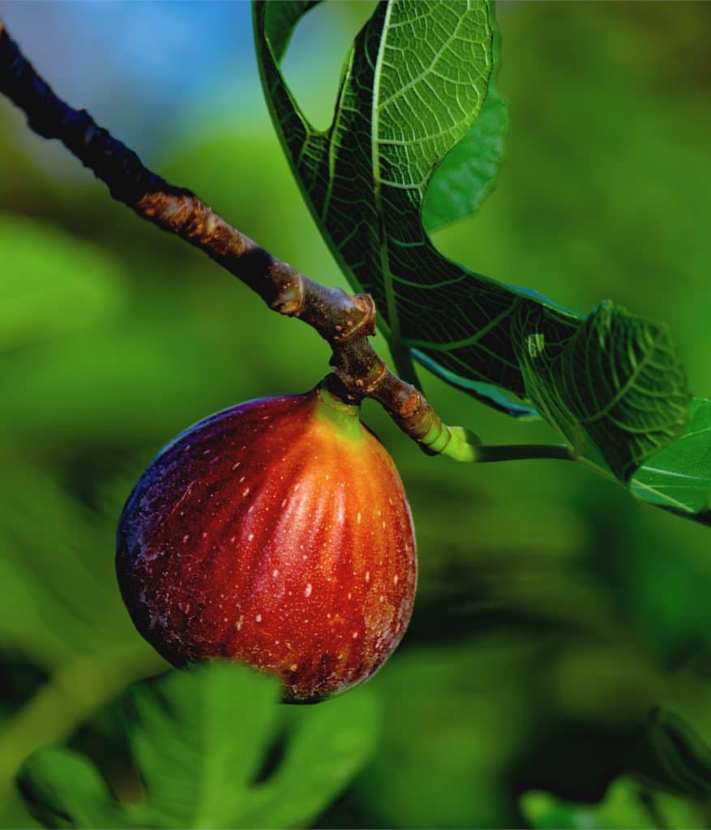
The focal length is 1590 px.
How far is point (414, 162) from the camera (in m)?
0.265
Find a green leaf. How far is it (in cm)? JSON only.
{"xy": [605, 385], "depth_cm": 24.2}
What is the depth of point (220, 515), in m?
0.260
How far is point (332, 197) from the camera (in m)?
0.287
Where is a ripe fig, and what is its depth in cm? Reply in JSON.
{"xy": [273, 545], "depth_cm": 25.9}
